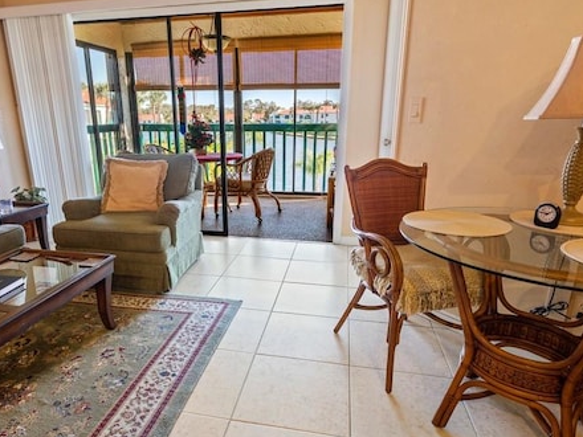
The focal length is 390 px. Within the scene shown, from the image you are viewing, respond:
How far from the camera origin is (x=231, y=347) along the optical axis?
1.97m

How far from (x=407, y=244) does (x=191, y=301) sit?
54.1 inches

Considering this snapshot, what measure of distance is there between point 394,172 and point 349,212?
5.13 feet

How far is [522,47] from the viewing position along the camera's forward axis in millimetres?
1966

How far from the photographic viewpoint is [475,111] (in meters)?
2.11

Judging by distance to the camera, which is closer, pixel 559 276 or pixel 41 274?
pixel 559 276

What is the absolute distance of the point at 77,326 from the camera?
2.10 metres

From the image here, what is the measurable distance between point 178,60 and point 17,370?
4832 millimetres

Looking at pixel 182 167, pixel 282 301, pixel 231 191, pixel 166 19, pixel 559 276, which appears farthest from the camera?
pixel 231 191

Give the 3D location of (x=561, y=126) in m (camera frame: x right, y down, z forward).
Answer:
(1.26, -0.43, 1.95)

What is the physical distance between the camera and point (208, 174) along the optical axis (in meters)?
5.89

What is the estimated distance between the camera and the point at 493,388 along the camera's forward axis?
1.42 m

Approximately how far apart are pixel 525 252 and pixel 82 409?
179 cm

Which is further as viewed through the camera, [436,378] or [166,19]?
[166,19]

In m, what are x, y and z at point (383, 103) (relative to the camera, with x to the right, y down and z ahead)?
(0.75, -0.94, 3.32)

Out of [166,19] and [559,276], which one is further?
[166,19]

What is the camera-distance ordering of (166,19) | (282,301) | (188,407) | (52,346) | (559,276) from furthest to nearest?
(166,19) → (282,301) → (52,346) → (188,407) → (559,276)

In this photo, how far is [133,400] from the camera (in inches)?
61.5

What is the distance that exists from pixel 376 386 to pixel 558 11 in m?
1.88

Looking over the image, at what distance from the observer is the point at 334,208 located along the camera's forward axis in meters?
3.72

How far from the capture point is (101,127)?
4411mm

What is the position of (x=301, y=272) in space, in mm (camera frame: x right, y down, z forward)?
(66, 420, 2993)

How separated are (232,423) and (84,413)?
61 cm
